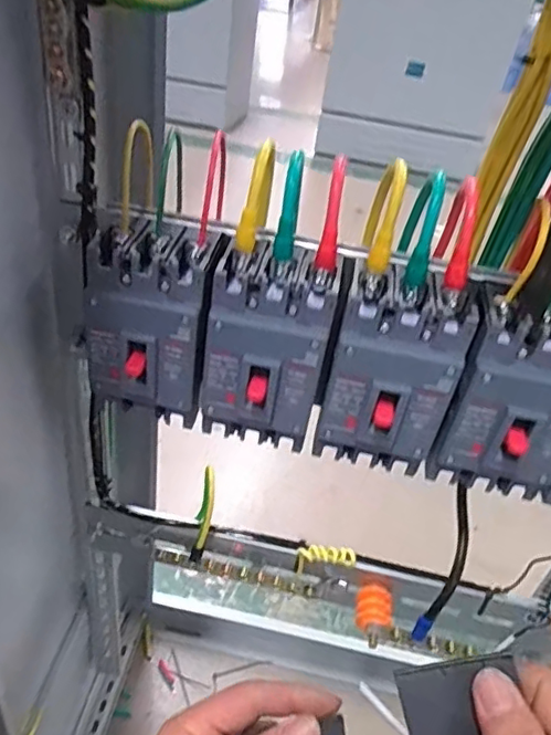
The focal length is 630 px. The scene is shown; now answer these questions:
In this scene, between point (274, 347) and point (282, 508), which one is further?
point (282, 508)

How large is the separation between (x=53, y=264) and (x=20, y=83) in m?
0.125

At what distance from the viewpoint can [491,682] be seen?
0.983ft

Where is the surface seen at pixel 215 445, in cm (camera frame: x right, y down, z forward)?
(-12.1, 15.8, 125.4)

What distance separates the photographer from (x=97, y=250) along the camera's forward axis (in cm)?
39.9

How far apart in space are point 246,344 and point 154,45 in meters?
0.276

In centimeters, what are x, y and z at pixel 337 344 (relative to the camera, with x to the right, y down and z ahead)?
(3.7, -1.4, 39.7)

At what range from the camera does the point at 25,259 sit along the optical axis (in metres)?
0.452

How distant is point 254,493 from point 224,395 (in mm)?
843

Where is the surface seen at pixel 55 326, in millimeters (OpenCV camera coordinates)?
(-179, -33, 504)

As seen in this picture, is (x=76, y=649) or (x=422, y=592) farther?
(x=76, y=649)

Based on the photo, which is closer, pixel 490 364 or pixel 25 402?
pixel 490 364

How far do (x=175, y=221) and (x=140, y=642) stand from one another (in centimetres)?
75.3

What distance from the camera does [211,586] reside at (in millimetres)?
1065

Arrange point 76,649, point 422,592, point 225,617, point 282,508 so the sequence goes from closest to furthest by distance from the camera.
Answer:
point 422,592
point 76,649
point 225,617
point 282,508

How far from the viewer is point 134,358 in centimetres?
41.1

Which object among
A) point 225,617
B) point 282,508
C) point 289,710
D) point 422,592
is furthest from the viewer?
point 282,508

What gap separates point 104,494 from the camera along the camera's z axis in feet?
1.959

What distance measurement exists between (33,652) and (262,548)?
25.1 centimetres

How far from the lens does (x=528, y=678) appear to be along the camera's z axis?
0.305 meters

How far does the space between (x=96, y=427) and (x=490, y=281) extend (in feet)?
1.121

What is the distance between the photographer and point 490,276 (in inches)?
16.45

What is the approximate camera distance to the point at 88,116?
0.399 metres
